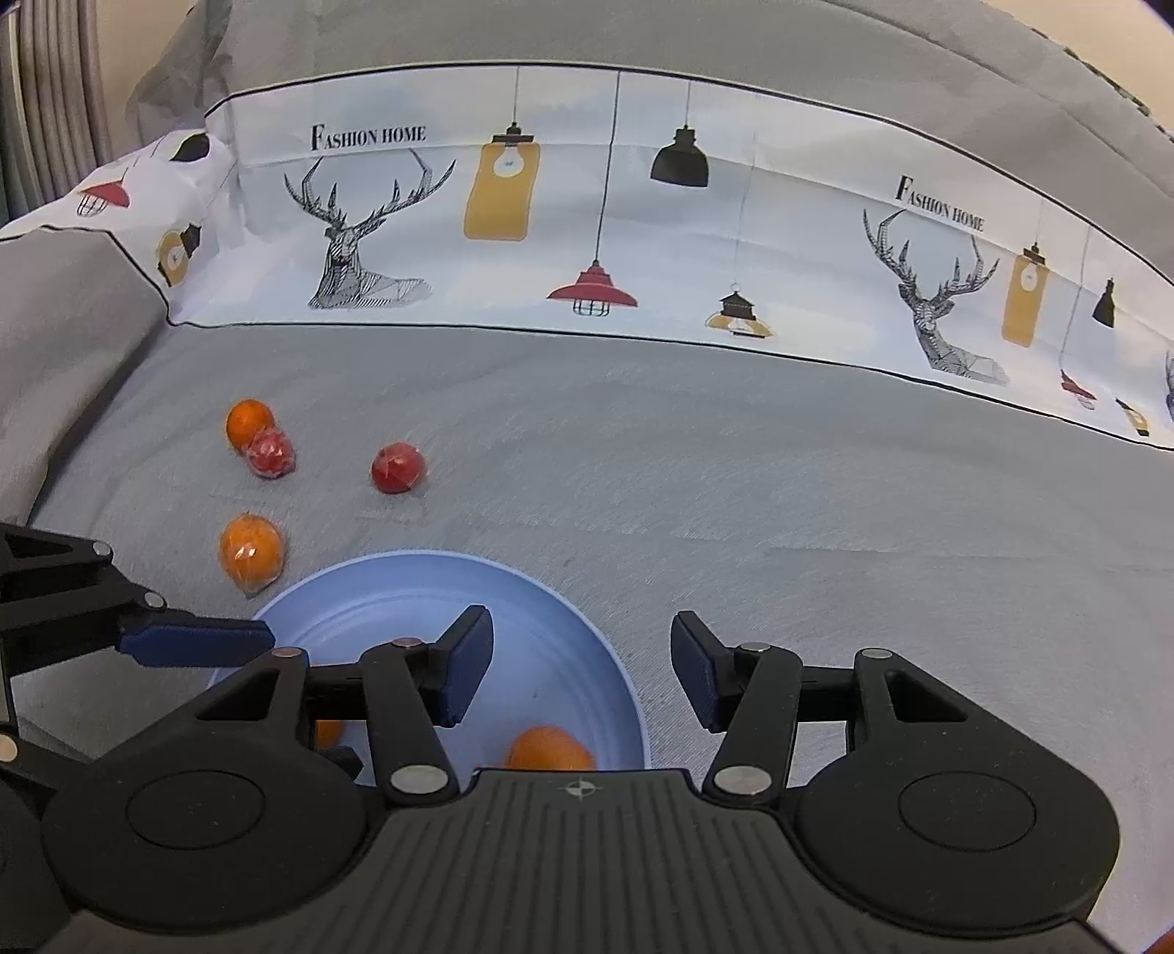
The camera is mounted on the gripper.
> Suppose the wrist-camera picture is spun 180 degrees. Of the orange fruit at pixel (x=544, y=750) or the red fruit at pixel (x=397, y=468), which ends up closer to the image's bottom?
the red fruit
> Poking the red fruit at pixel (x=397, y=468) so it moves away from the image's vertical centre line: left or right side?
right
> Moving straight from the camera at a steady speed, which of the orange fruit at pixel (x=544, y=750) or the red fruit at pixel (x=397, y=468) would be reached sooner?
the orange fruit
